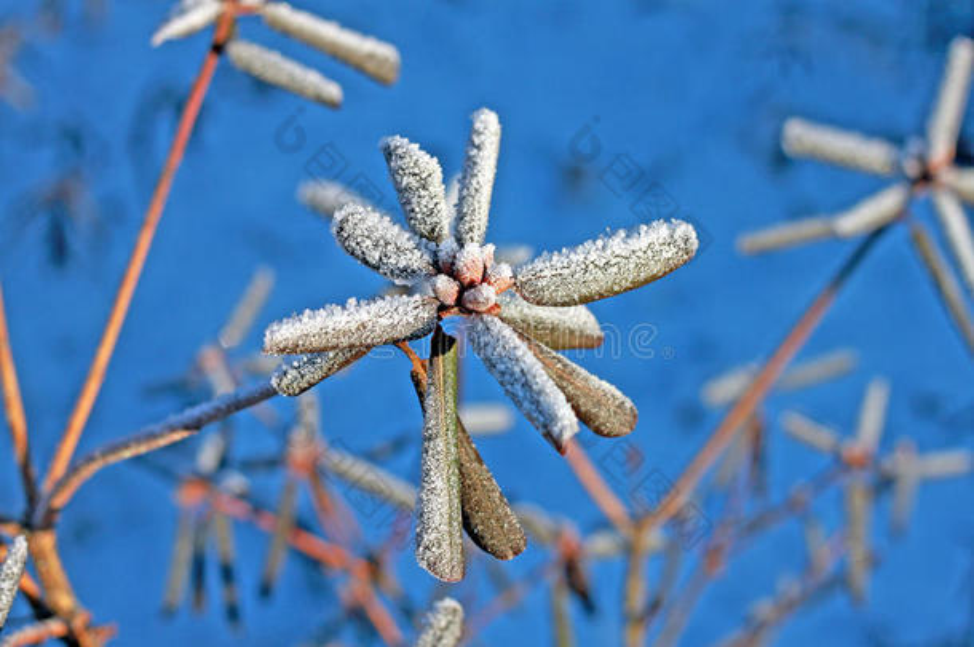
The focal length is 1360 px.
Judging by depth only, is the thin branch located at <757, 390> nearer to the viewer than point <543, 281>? Nope.
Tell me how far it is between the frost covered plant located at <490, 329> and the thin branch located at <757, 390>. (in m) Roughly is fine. 0.16 m.
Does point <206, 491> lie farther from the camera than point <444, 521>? Yep.
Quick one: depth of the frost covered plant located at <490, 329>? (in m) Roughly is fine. 0.23 m.
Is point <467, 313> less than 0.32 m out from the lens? Yep.
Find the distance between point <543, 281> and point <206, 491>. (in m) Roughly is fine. 0.27 m.
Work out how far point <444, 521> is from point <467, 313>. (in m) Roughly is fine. 0.04 m.
